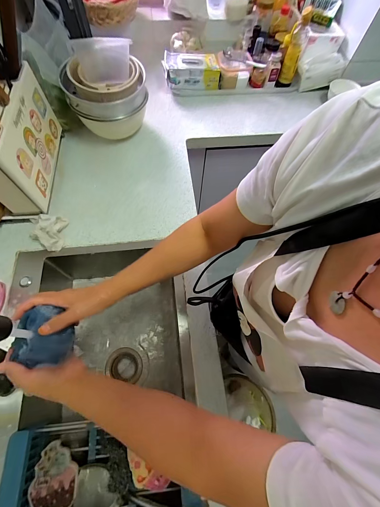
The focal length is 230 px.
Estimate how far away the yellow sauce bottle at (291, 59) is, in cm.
92.2
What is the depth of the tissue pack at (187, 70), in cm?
95.6
